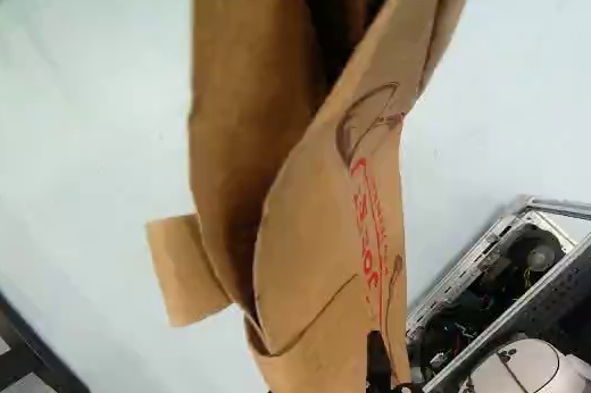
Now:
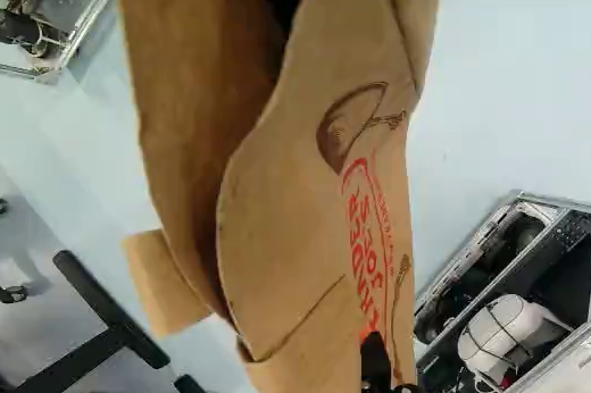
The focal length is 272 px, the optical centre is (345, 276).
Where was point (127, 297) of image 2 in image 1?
[33, 311]
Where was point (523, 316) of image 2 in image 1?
[560, 379]
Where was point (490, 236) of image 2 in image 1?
[490, 253]
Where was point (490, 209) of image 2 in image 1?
[488, 220]
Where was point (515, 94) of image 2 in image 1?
[523, 80]
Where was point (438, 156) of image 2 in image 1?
[428, 150]
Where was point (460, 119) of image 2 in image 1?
[457, 106]
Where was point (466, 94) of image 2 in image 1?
[465, 75]
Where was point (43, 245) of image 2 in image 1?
out of view
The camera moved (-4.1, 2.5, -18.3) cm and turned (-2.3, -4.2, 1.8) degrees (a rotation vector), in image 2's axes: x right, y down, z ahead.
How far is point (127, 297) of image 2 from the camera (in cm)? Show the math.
Match in image 1: (33, 311)
Lens distortion: too large to triangulate
Depth ≈ 107.6 cm
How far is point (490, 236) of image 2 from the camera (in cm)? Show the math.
Match in image 1: (490, 253)
Lens distortion: small
With the camera's turn undone = (490, 253) rotated by (2.3, 4.2, -1.8) degrees = (516, 236)
Disparity in x = 516 - 490 = 26 px
Pixels from centre = 516 - 345 = 171 px
Depth = (focal length × move right - pixels from centre × move ahead) / disparity = (272 × (-4.1) - 171 × (-18.3)) / 26 = (-1115.2 - (-3129.3)) / 26 = 2014.1 / 26 = 77.5 cm
